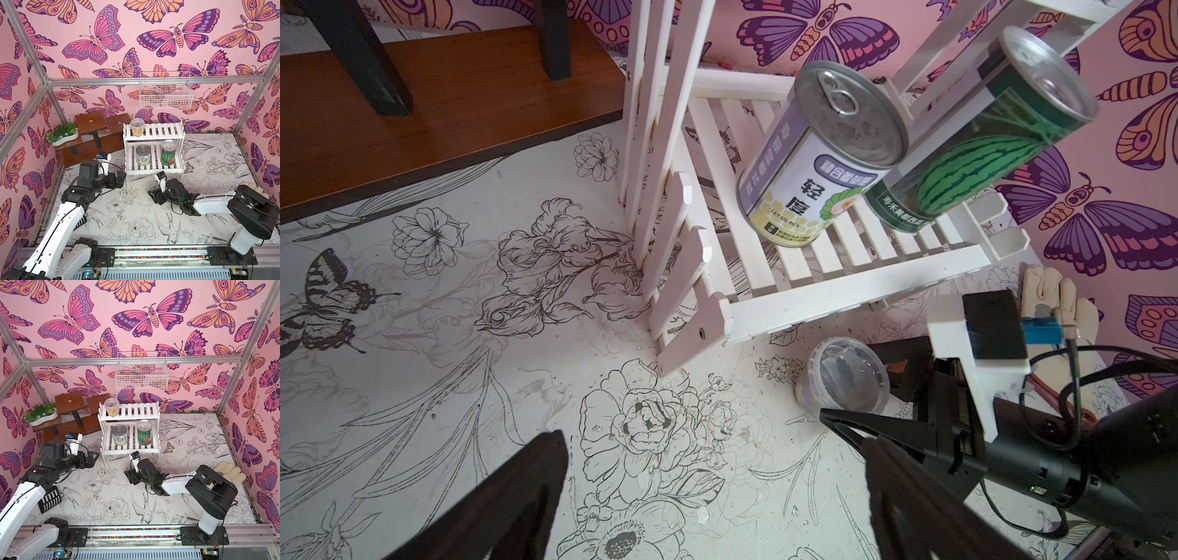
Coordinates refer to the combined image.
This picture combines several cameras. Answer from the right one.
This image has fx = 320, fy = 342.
<question>Could you estimate how far the watermelon-printed can near (980, 146) is from the fingertips of the gripper? Use millimeters.</question>
<answer>240 millimetres</answer>
<question>by how far is the white-green can near (813, 169) above or below the gripper axis in the wrist cam image
Use millimeters.</question>
<answer>up by 58 millimetres</answer>
<question>Compute the distance along the gripper's forward axis from the finger tips to the white-green can near (813, 169). Use millimeters.</question>
<answer>115 millimetres</answer>
<question>How far sideways must you move the gripper to be aligned with the white-green can near (813, 169)? Use millimeters.</question>
<answer>right by 54 millimetres</answer>
